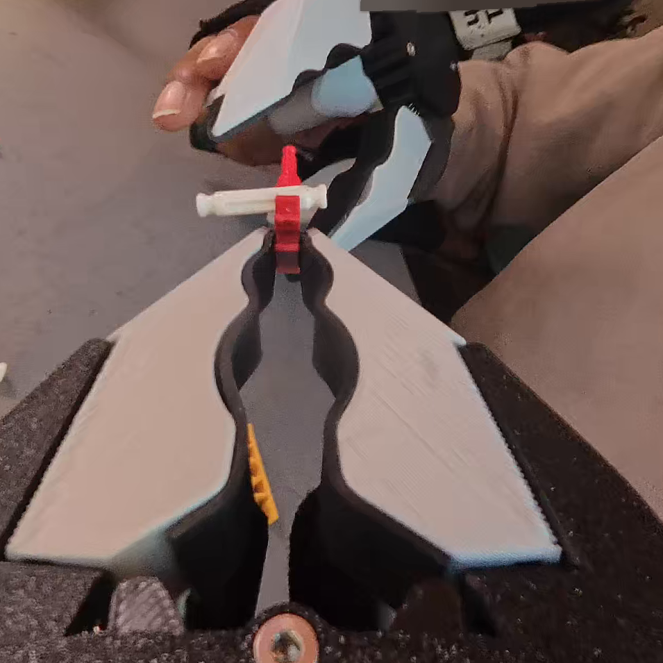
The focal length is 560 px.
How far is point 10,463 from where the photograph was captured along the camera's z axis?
73mm

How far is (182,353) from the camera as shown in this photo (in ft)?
0.306

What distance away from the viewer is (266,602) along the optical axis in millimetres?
188

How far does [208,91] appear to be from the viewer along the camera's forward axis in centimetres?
19.5

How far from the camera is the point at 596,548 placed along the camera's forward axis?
0.069m

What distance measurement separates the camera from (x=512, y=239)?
0.441 metres

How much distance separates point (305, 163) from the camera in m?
0.277

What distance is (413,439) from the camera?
0.081 metres

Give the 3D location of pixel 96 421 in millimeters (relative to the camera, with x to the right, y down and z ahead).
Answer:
(-34, 13, 80)

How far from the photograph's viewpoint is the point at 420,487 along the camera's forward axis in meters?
0.075
